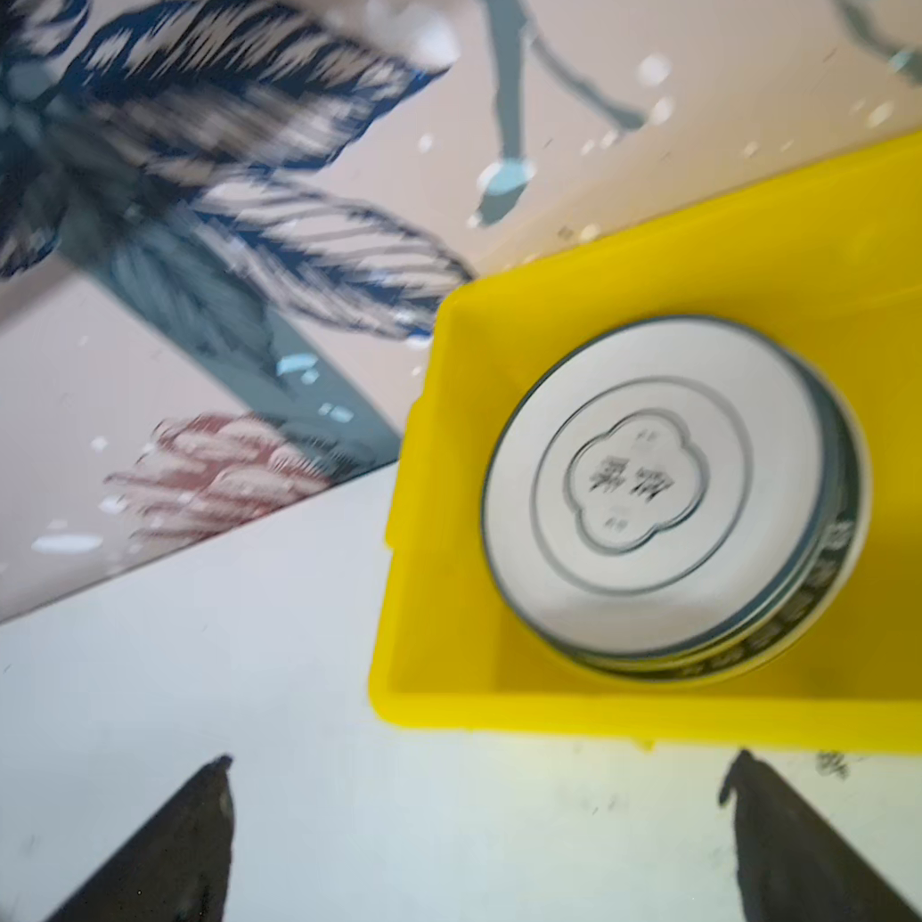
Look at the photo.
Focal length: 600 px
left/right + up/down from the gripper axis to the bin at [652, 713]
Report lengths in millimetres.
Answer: Shift 61 millimeters to the right and 85 millimeters down.
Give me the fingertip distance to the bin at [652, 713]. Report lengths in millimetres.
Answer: Distance is 136 millimeters.
